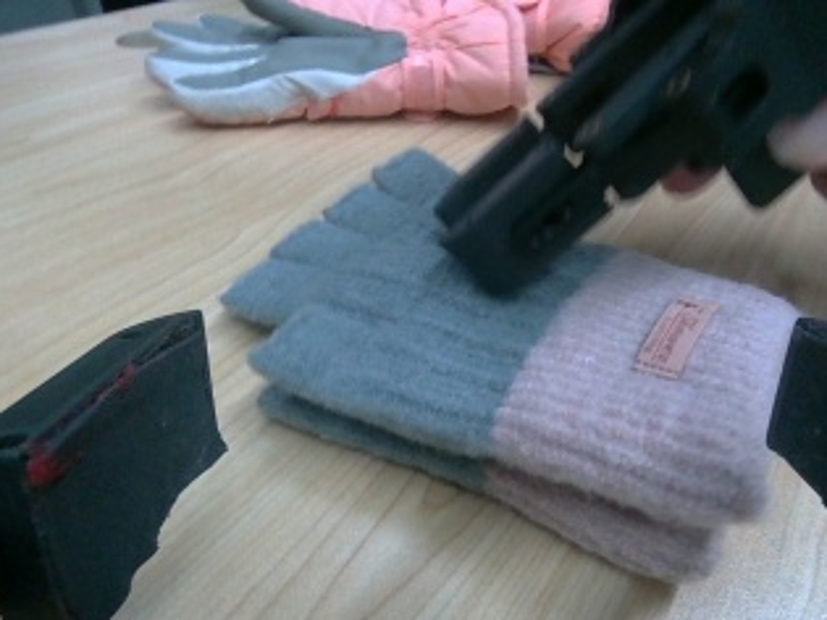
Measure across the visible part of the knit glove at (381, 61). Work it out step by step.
True size ≈ 20.0 cm
Edge pixels: (148, 61), (526, 61)
Size in the image = 526 - 148 = 378 px
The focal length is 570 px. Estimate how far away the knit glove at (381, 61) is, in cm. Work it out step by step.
Depth = focal length * true size / size in the image = 570 * 20.0 / 378 = 30.2 cm
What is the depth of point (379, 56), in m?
0.30
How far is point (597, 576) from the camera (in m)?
0.13
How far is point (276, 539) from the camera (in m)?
0.13
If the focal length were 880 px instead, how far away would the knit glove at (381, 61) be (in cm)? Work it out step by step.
Depth = focal length * true size / size in the image = 880 * 20.0 / 378 = 46.6 cm
